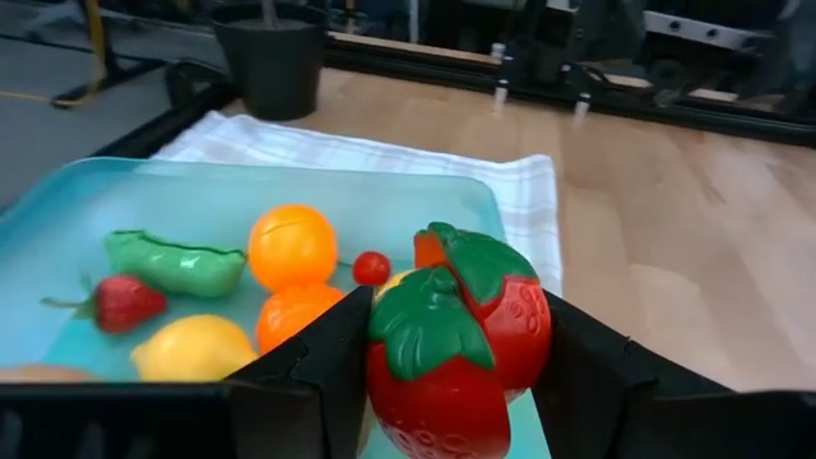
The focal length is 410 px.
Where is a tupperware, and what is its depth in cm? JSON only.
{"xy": [77, 204], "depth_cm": 24.1}
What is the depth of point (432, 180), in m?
0.26
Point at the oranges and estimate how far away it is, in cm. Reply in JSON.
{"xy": [291, 250], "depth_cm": 23.6}
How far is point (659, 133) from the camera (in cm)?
51.4
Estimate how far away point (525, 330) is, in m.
0.07
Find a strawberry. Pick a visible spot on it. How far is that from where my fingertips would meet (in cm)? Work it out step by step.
Where the fingertips would meet: at (450, 306), depth ≈ 11.0 cm
Strawberry: at (457, 338), depth ≈ 7.0 cm
Ahead = object depth - fingertip depth = 7.0 - 11.0 = -4.0 cm
Right of the fingertips ≈ -0.2 cm
Down from the fingertips ≈ -0.1 cm
Total distance = √(ahead² + right² + down²) = √((-4.0)² + (-0.2)² + (-0.1)²) = 4.0 cm
